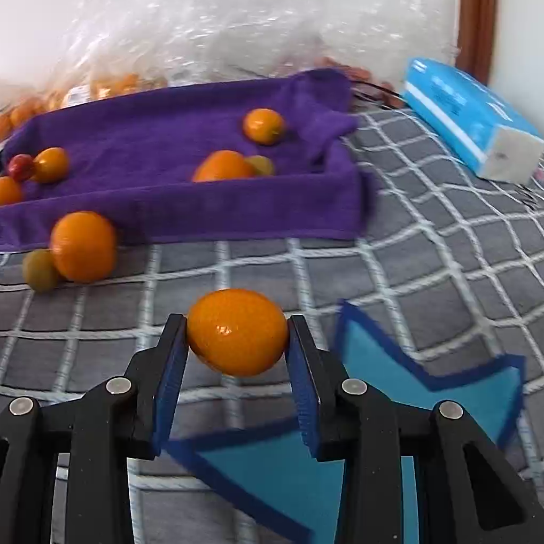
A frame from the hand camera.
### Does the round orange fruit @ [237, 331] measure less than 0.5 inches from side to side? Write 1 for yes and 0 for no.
0

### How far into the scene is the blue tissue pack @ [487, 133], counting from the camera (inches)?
7.8 inches

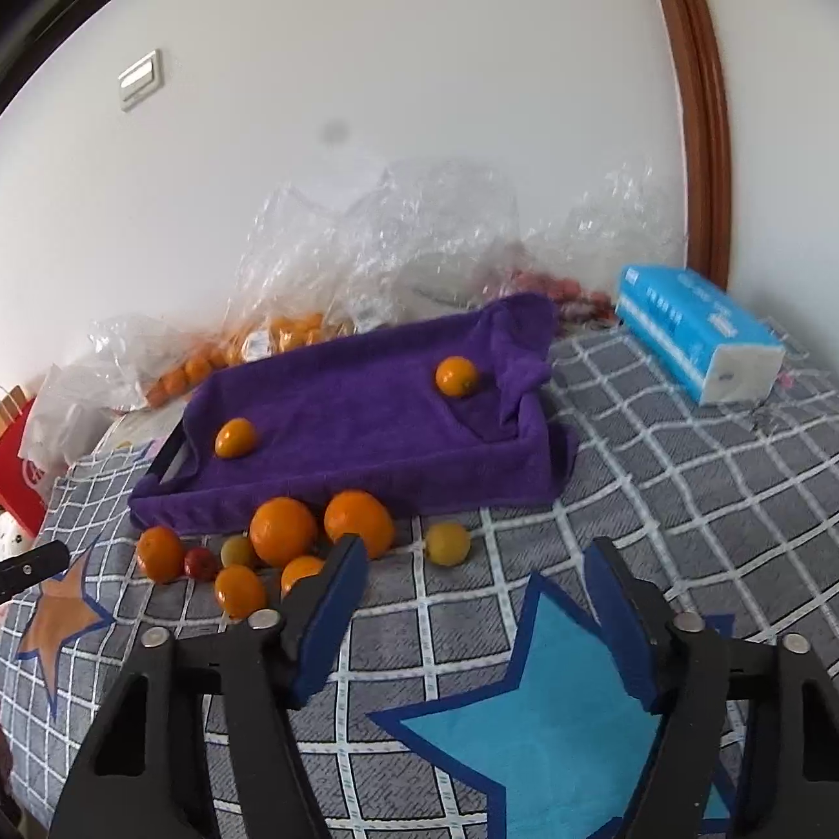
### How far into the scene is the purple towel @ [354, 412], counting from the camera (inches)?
12.9 inches

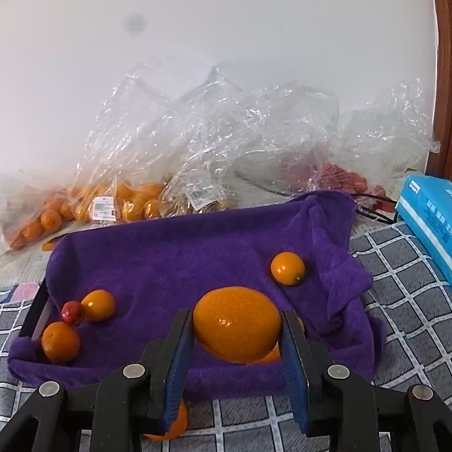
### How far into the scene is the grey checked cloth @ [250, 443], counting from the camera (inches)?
6.8 inches

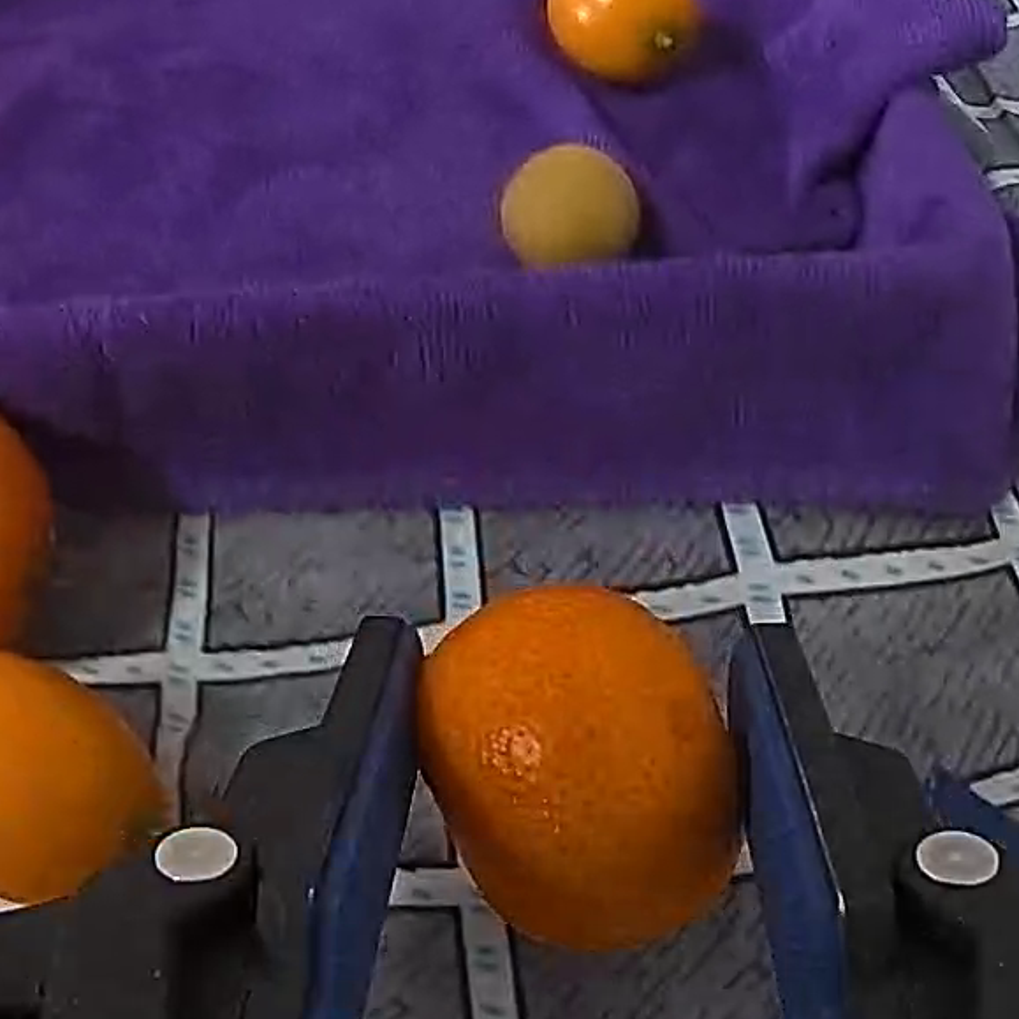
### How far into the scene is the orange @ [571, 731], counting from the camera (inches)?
3.9 inches

